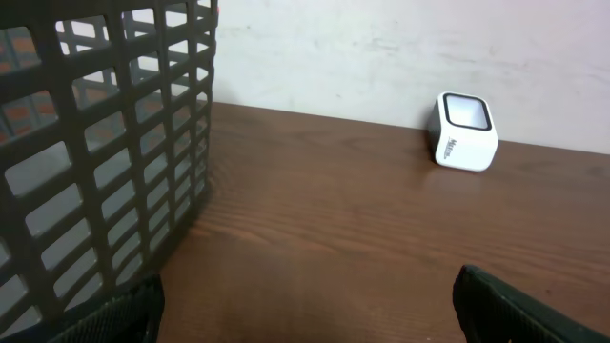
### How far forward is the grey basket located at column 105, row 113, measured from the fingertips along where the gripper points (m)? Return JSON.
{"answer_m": 0.076}

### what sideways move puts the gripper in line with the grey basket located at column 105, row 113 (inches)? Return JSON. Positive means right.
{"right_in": -3.9}

